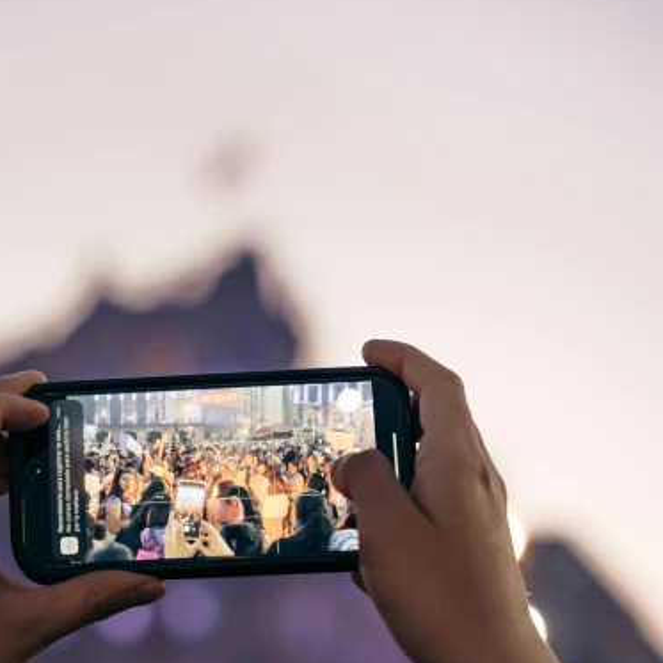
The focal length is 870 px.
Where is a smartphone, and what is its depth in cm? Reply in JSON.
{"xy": [191, 463], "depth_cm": 31.9}
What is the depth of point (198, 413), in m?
0.323
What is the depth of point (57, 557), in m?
0.308
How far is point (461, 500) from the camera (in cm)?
25.7
